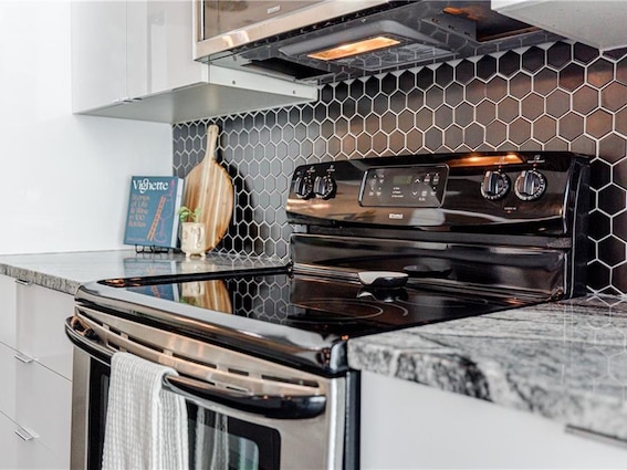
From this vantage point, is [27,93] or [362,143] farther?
[27,93]

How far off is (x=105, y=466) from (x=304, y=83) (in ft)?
3.60

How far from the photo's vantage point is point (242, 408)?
826 millimetres

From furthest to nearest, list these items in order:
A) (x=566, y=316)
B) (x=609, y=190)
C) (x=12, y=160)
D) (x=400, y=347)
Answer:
1. (x=12, y=160)
2. (x=609, y=190)
3. (x=566, y=316)
4. (x=400, y=347)

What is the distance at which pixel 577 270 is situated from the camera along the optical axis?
1.12 metres

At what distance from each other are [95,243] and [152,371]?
4.59ft

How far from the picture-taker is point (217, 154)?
215 cm

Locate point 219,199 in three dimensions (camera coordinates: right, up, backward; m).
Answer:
(-0.30, 0.11, -2.03)

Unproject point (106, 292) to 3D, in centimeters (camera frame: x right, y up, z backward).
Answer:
(-39, -11, -120)

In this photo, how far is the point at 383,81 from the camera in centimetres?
158

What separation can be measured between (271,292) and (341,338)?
485mm

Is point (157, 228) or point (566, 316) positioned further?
point (157, 228)

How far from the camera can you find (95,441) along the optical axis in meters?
1.23

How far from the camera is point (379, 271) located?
4.47ft

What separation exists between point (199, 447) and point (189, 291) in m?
0.34

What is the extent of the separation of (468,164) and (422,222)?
15cm

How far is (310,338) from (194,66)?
40.7 inches

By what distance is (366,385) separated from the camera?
2.53 ft

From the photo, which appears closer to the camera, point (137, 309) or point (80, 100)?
point (137, 309)

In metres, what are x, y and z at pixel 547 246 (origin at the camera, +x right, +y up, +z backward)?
(0.41, -0.02, -1.11)

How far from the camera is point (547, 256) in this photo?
1110 mm

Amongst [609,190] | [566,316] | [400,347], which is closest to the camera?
[400,347]

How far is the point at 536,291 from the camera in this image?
1.12m
